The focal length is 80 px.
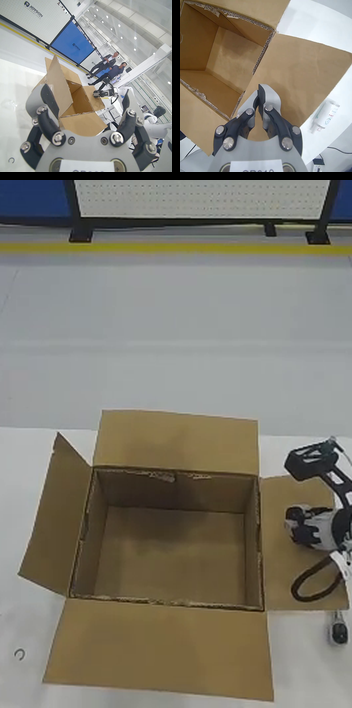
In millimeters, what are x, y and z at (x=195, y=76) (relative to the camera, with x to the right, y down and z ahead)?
(-283, -38, 296)

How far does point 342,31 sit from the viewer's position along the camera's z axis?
234 mm

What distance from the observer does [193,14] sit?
223 millimetres

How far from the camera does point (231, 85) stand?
0.361 metres

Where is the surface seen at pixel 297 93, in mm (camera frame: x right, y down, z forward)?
(50, 12, 126)

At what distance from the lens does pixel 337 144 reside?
0.838 meters

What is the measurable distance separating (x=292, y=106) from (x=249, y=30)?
223 millimetres

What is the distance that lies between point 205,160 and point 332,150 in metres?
1.244

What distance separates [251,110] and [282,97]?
6.3cm

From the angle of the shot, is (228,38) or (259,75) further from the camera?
(228,38)

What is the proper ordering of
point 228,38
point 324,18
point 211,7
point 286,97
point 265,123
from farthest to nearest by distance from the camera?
point 228,38
point 324,18
point 211,7
point 286,97
point 265,123

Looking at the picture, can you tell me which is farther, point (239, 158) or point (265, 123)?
point (265, 123)

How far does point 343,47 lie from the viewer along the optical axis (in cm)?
24.4

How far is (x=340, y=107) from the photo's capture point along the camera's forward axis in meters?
0.278

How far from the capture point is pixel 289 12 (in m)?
0.261

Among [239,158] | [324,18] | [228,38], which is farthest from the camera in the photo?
[228,38]

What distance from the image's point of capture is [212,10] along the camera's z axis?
0.174 metres

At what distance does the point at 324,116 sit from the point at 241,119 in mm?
305

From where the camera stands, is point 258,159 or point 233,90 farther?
point 233,90

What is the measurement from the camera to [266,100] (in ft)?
0.292

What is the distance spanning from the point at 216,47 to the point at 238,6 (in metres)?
0.270

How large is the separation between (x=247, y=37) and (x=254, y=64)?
0.340 feet

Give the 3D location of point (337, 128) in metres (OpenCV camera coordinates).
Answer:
(0.271, 0.160, 0.291)
